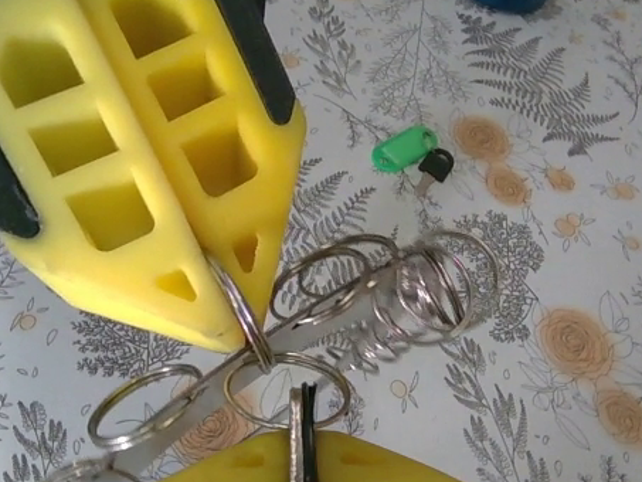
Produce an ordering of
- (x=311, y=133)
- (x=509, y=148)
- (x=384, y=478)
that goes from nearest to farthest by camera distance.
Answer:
1. (x=384, y=478)
2. (x=311, y=133)
3. (x=509, y=148)

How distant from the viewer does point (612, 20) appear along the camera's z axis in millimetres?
484

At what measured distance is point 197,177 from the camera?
0.094m

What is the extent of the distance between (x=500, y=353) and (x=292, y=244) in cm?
12.3

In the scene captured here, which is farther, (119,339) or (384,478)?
(119,339)

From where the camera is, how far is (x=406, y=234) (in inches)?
12.61

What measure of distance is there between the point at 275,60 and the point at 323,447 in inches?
2.46

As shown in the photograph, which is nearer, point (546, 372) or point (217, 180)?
point (217, 180)

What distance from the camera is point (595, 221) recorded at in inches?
13.82

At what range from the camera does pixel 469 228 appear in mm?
331

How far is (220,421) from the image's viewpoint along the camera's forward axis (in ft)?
0.804

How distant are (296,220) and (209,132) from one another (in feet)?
0.740

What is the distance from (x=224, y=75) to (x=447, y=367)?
0.737 feet

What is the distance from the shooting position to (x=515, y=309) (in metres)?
0.305

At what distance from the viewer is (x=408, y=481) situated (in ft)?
0.237

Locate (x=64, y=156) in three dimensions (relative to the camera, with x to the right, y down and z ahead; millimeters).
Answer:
(-40, -13, 84)

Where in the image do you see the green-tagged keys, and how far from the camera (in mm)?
(406, 148), 351 mm

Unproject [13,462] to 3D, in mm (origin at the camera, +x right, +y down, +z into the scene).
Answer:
(-128, 92, 221)
